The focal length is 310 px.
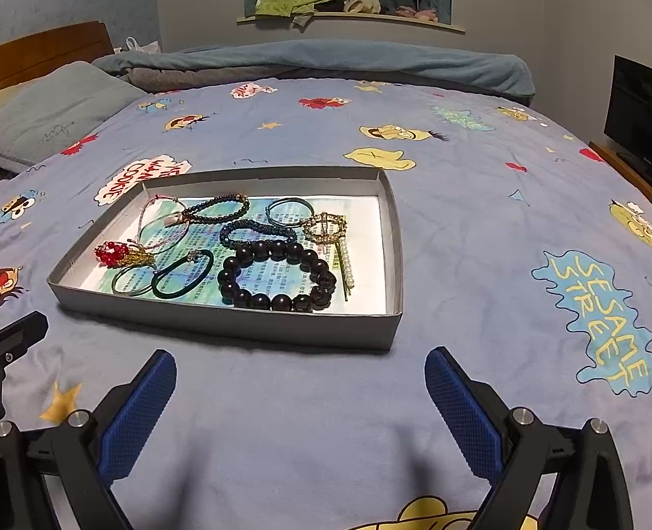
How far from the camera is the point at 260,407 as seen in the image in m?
0.16

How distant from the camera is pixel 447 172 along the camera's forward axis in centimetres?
37.9

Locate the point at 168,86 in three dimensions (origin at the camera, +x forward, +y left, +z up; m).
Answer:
(0.965, 0.603, 0.713)

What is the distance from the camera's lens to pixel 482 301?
0.690 ft

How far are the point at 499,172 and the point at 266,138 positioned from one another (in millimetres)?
377

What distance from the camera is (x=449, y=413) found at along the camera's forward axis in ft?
0.30

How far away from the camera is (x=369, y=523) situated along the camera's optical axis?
0.11m

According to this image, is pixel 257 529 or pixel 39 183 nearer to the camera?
pixel 257 529

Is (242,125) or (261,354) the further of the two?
(242,125)

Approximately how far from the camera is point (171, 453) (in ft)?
0.43

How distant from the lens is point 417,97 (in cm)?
75.1

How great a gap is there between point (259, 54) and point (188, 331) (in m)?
1.12

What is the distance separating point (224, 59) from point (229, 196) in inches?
38.25

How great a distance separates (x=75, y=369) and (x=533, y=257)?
0.40 metres

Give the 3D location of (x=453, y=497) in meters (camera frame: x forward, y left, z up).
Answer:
(0.112, -0.067, -0.114)

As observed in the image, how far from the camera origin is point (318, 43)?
94.2 centimetres

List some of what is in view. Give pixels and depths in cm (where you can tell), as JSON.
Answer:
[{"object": "dark green band", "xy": [182, 274]}, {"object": "shallow grey tray", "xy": [220, 325], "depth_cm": 18.4}, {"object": "black bead bracelet", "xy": [275, 274]}, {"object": "red bead charm", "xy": [111, 253], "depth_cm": 25.4}, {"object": "pearl hairpin", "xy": [346, 265], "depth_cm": 24.1}, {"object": "rolled blanket", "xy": [327, 63], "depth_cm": 95.3}]

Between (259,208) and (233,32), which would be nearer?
(259,208)
